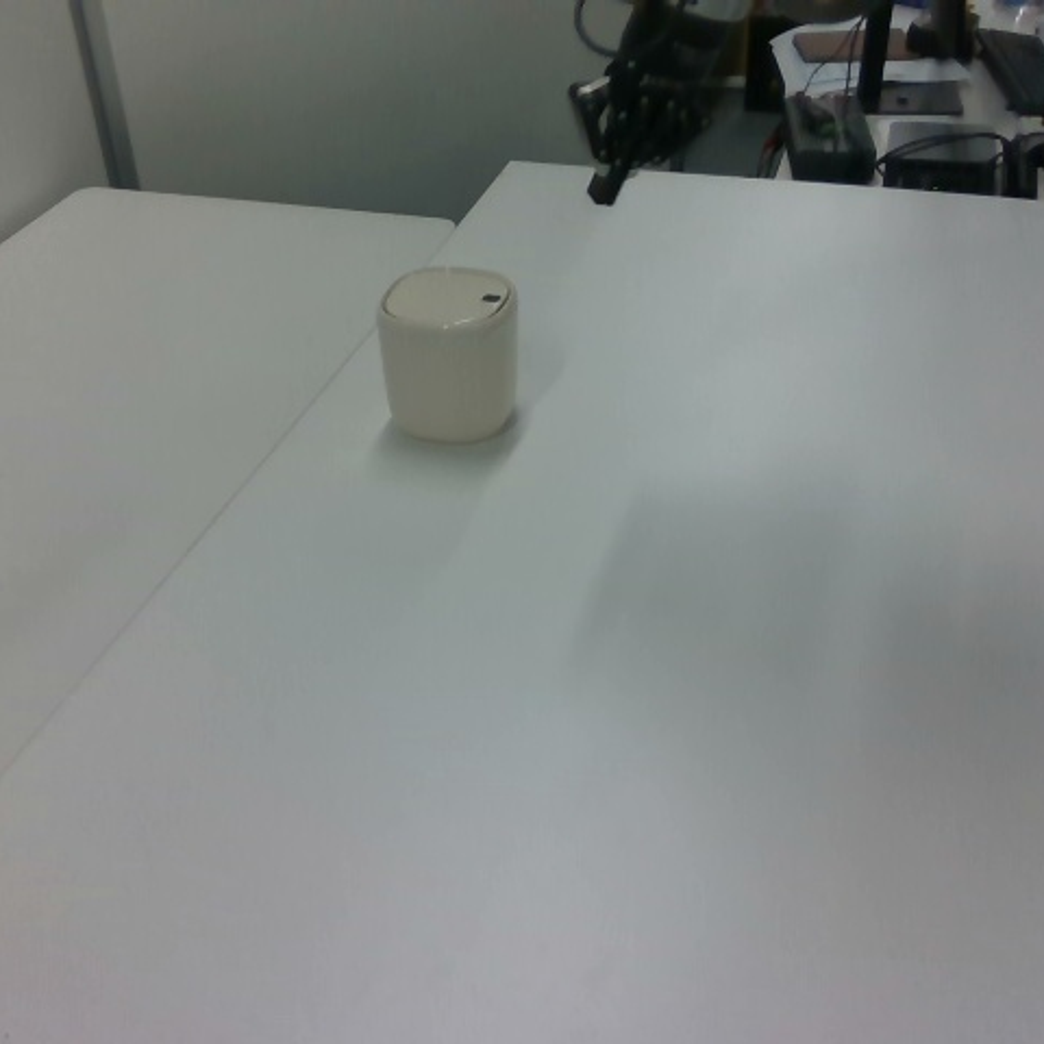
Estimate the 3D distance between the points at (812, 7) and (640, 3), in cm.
17.7
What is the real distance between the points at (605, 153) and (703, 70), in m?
0.100
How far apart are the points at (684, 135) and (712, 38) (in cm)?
10.3
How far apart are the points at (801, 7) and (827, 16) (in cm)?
1.8
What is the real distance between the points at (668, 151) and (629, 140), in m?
0.046
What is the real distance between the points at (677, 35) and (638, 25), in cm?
3.4
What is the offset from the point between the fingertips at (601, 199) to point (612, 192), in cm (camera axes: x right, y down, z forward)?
0.8, -0.3, -1.1
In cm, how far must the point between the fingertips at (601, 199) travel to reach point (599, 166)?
3.2
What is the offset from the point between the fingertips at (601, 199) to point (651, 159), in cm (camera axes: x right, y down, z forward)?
3.7, -2.5, -3.0
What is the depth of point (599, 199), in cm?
111.1
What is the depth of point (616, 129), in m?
1.069
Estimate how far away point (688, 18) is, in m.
1.000
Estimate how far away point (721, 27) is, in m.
1.000
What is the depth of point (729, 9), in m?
0.969
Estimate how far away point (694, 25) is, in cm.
98.6
